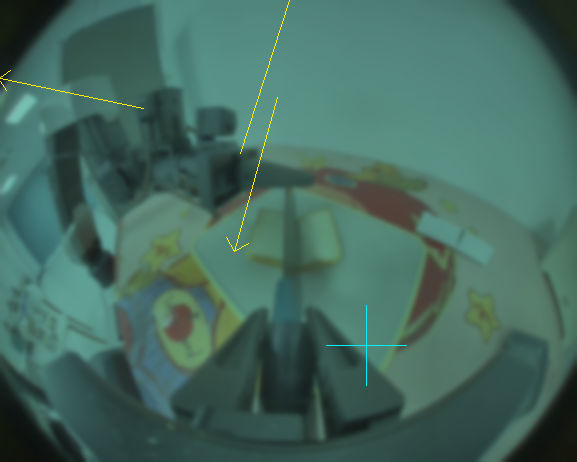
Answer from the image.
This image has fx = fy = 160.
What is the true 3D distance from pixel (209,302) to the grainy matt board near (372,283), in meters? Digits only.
0.164
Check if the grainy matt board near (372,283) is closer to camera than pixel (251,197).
Yes
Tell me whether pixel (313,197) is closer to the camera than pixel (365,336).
No
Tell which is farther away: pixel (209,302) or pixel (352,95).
pixel (352,95)
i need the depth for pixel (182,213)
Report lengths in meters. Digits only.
0.274
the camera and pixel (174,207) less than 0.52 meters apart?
Yes
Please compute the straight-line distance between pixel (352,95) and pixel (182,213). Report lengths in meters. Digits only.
0.483
